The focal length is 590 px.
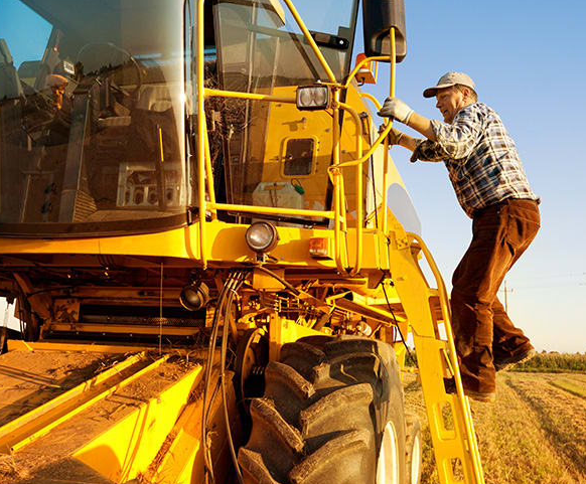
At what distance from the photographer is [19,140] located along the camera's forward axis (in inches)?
132

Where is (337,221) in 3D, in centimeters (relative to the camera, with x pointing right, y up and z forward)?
(24, 11, 312)

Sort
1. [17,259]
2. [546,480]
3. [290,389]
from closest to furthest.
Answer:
[290,389]
[17,259]
[546,480]

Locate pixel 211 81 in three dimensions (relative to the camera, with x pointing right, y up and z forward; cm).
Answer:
(-53, 107, 394)

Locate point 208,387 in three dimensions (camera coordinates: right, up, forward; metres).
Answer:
(-0.45, -0.78, 3.17)

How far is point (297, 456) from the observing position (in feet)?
8.47

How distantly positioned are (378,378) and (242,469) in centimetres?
88

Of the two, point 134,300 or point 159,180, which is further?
point 134,300

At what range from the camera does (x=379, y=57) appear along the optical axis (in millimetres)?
3282

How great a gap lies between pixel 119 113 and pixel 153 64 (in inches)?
12.5

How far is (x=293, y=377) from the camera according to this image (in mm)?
2920

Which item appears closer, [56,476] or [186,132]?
[56,476]

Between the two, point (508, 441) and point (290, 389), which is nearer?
point (290, 389)

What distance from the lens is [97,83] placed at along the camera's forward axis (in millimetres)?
3249

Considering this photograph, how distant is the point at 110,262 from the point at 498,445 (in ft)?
18.4

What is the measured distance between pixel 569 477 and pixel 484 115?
13.4 feet

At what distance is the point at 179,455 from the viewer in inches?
123

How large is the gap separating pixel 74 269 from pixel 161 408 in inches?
43.6

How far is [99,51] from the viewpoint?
10.7ft

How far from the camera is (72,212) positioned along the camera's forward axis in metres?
3.12

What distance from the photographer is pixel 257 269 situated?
10.8 ft

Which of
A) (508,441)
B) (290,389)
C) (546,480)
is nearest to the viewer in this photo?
(290,389)

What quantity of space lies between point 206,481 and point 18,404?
104 centimetres
